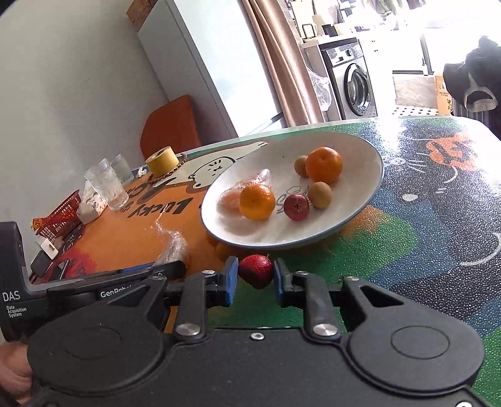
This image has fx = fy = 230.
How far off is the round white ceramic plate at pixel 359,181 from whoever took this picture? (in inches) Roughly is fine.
About 9 inches from the camera.

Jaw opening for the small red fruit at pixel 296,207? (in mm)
Looks like 26 millimeters.

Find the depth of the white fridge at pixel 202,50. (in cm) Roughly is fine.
About 82 centimeters.

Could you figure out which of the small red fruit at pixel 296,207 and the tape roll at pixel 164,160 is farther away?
The farther one is the tape roll.

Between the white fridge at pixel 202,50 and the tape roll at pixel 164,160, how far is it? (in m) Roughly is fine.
roughly 0.62 meters

